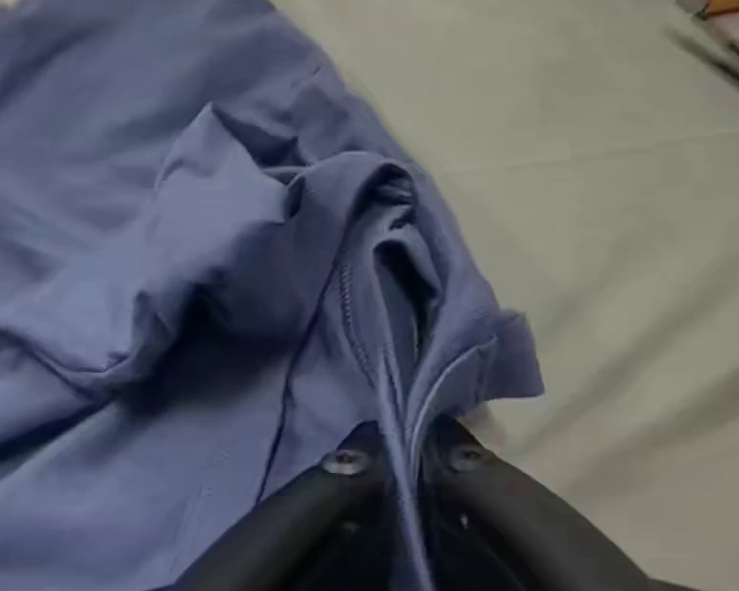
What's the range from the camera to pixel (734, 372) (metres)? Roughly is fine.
0.14
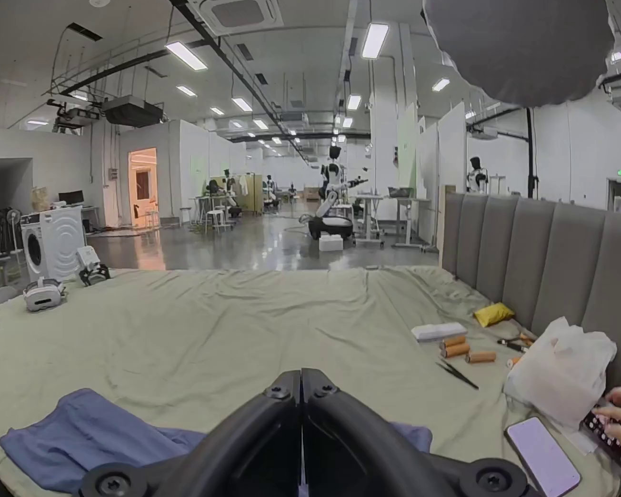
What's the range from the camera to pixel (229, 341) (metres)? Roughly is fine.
0.61
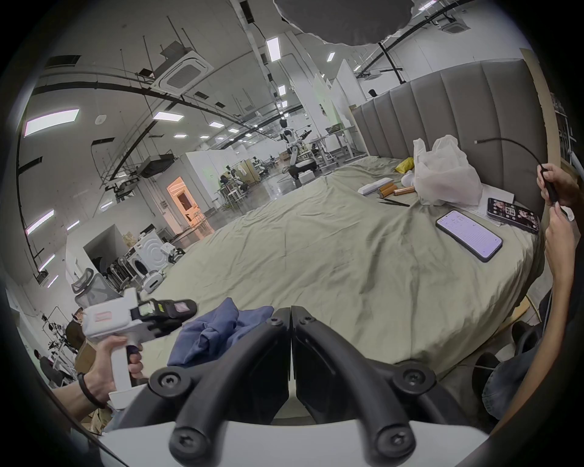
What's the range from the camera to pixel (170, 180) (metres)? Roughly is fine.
6.13
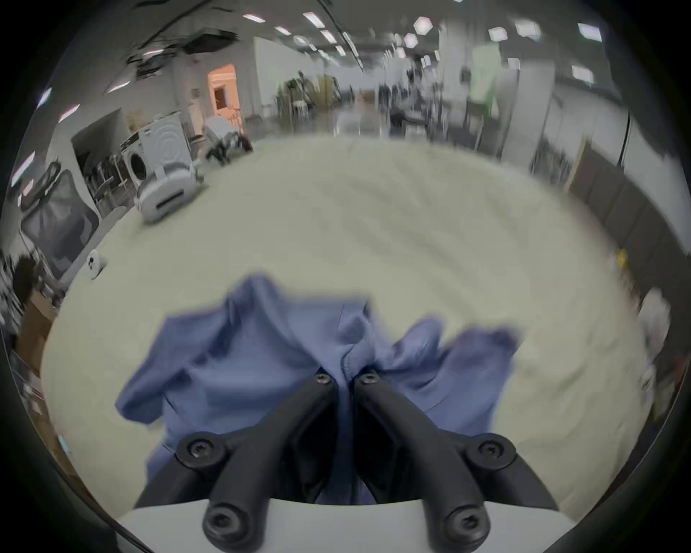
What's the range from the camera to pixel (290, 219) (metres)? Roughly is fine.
0.29
